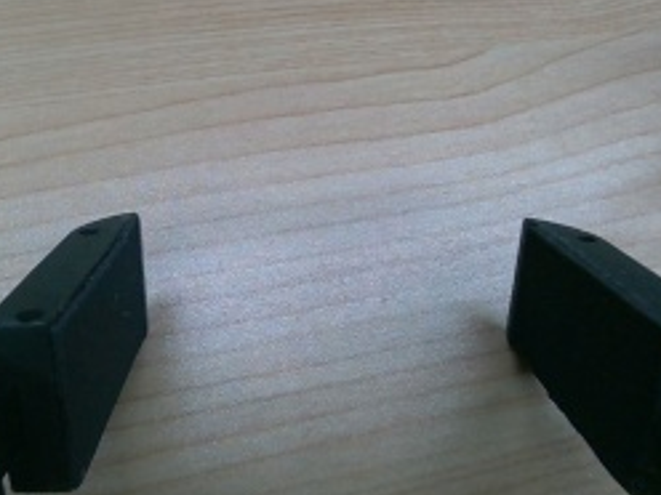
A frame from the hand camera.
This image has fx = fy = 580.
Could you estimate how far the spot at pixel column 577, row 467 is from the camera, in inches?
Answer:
4.2 inches
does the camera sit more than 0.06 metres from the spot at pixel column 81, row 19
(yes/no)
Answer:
yes
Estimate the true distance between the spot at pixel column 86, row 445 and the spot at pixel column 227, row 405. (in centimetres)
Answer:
3.7 centimetres
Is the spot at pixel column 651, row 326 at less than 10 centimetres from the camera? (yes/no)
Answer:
yes
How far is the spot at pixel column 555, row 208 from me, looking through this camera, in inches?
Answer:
5.1 inches
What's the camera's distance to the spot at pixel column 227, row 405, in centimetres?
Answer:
10.4 centimetres
